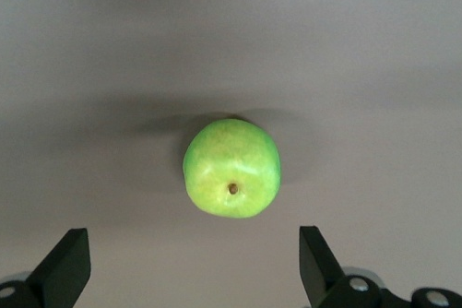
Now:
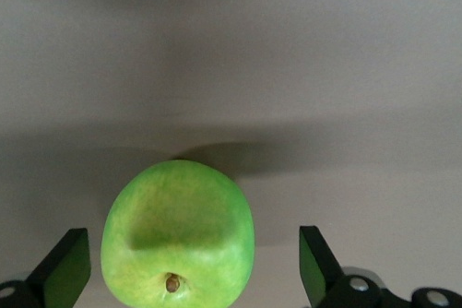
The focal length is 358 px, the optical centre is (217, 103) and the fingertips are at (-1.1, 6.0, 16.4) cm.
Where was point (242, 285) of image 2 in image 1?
[276, 190]
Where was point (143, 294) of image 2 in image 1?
[215, 196]
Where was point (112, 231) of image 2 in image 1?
[194, 157]
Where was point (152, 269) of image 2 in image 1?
[223, 177]
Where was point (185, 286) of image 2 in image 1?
[240, 191]
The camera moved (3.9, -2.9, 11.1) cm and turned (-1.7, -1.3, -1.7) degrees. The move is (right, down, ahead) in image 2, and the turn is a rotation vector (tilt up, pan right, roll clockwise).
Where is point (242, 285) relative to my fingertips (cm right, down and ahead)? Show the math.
Match in image 1: (276, 190)
Lens distortion: small
With the camera's turn undone = (276, 190) rotated by (1.7, 1.3, 1.7) degrees = (281, 181)
Shift in y = 181 − 285 = -104 px
Pixels from centre = 181 − 103 = 78 px
Depth = (focal length × move down − pixels from centre × move ahead) ÷ shift = (358 × (-2.9) − 78 × 11.1) ÷ (-104) = (-1038.2 − 865.8) ÷ (-104) = -1904 ÷ (-104) = 18.3 cm
Right of the camera = (x − centre x) × depth ÷ focal length = (242 − 217) × 18.3 ÷ 358 = 1.3 cm
Down from the camera = (y − centre y) × depth ÷ focal length = (285 − 103) × 18.3 ÷ 358 = 9.3 cm
Offset = (right, down, depth) − fingertips = (1.3, 9.3, 18.3) − (-1.1, 6.0, 16.4) = (2.4, 3.3, 1.9) cm
If I closed now, would that point be between the fingertips? no
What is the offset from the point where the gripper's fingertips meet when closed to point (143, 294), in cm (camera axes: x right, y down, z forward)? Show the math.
Match in image 1: (215, 196)
Lens distortion: small
With the camera's turn undone = (215, 196) rotated by (1.7, 1.3, 1.7) degrees = (221, 185)
Shift in y = 185 − 294 = -109 px
Pixels from centre = 185 − 103 = 82 px
Depth = (focal length × move down − pixels from centre × move ahead) ÷ shift = (358 × (-2.9) − 82 × 11.1) ÷ (-109) = (-1038.2 − 910.2) ÷ (-109) = -1948.4 ÷ (-109) = 17.9 cm
Right of the camera = (x − centre x) × depth ÷ focal length = (143 − 217) × 17.9 ÷ 358 = -3.7 cm
Down from the camera = (y − centre y) × depth ÷ focal length = (294 − 103) × 17.9 ÷ 358 = 9.5 cm
Offset = (right, down, depth) − fingertips = (-3.7, 9.5, 17.9) − (-1.1, 6.0, 16.4) = (-2.6, 3.5, 1.5) cm
If I closed now, would that point be between the fingertips? no
